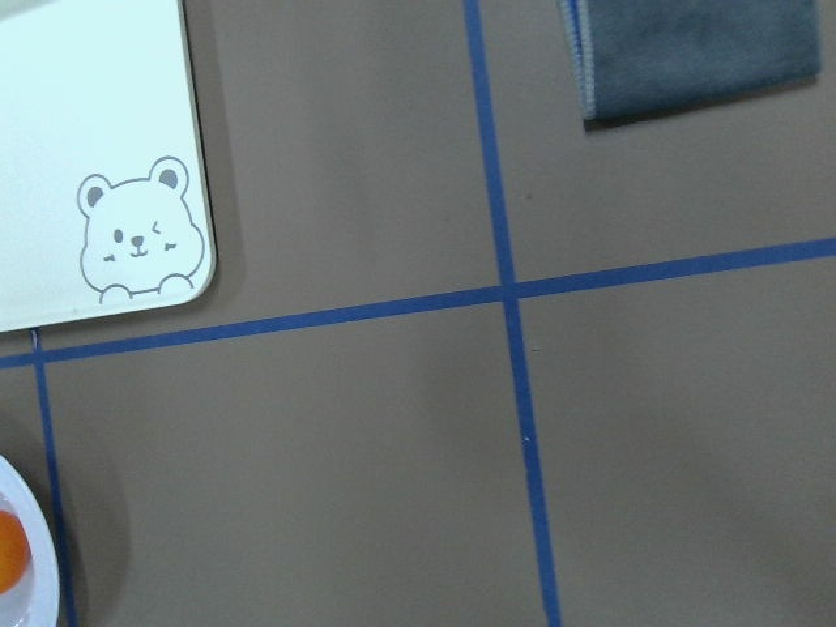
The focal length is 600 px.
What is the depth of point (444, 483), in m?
0.399
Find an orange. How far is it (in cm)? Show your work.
Location: (13, 536)
Opposite edges: (15, 516), (15, 584)
Size in the image = 584 - 516 = 68 px
Physical size ≈ 5.2 cm
Depth = focal length × physical size / size in the image = 600 × 5.2 / 68 = 45.9 cm
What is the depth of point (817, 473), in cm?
33.6
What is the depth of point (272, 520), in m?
0.439
